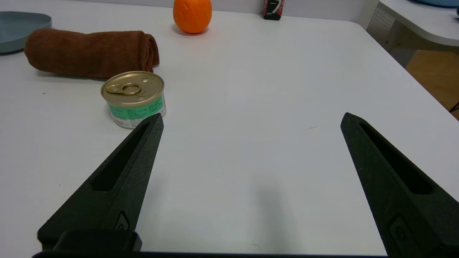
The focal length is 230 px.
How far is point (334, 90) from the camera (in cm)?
34.4
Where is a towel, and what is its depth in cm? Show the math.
Position in the image: (99, 55)
Edges: (91, 76), (92, 33)
Apparent span = √((92 - 91)² + (76 - 33)²) = 43 px
True span ≈ 5.7 cm
Depth = focal length · true span / apparent span = 230 · 5.7 / 43 = 30.5 cm
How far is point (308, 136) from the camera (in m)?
0.27
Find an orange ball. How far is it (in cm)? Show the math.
Position in the image: (192, 13)
Edges: (173, 16), (211, 16)
Apparent span = 211 - 173 = 38 px
True span ≈ 7.1 cm
Depth = focal length · true span / apparent span = 230 · 7.1 / 38 = 43.0 cm
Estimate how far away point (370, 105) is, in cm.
32.2
